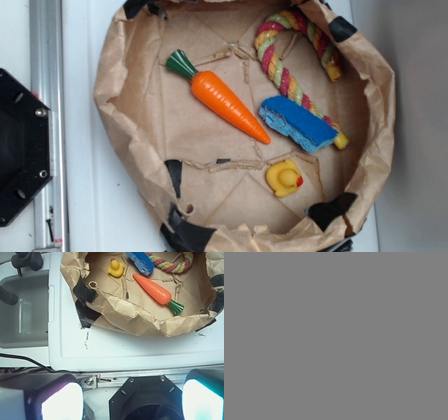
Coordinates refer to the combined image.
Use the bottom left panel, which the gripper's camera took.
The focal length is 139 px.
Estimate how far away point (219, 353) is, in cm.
27.8
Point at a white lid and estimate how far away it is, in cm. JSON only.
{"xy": [147, 348], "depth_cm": 28.5}
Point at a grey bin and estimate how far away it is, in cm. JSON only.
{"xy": [21, 310], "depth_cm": 30.7}
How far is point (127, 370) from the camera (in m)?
0.285
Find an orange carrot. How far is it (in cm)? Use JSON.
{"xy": [154, 291], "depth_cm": 27.8}
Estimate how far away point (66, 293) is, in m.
0.299
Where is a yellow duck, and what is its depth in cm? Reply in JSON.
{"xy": [115, 268], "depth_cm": 28.1}
